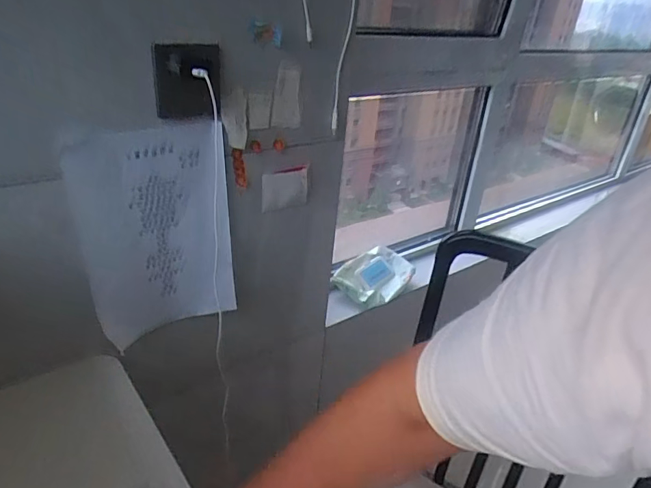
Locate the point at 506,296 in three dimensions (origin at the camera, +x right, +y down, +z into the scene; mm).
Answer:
(97, 28, 252)

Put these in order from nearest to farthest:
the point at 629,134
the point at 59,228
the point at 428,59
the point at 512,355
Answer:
the point at 512,355
the point at 59,228
the point at 428,59
the point at 629,134

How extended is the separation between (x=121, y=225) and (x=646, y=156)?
8.013 ft

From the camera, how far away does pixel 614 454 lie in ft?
0.69

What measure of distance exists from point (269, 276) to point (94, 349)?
0.32 meters

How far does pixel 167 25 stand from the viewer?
0.53m

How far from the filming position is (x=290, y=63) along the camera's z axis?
705 millimetres

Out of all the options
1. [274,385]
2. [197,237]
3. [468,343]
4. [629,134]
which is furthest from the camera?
[629,134]

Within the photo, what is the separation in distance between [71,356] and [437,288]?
58.1cm

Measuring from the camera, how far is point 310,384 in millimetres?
957

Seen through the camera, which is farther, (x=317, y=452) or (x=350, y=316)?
(x=350, y=316)

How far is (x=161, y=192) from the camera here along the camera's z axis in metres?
0.61

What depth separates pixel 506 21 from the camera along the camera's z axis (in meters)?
1.07

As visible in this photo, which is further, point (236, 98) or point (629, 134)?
point (629, 134)

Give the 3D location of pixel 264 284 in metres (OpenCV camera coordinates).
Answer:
(-0.112, 0.075, 0.836)

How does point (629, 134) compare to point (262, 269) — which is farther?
point (629, 134)

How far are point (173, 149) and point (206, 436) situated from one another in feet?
1.82

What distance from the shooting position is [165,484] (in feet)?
1.54

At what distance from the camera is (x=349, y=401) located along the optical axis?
355mm

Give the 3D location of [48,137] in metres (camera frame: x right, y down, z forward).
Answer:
(-0.333, -0.129, 0.531)

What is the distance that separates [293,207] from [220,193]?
0.458ft

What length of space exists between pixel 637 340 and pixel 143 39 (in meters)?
0.56

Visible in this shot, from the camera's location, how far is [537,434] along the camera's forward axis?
0.24m
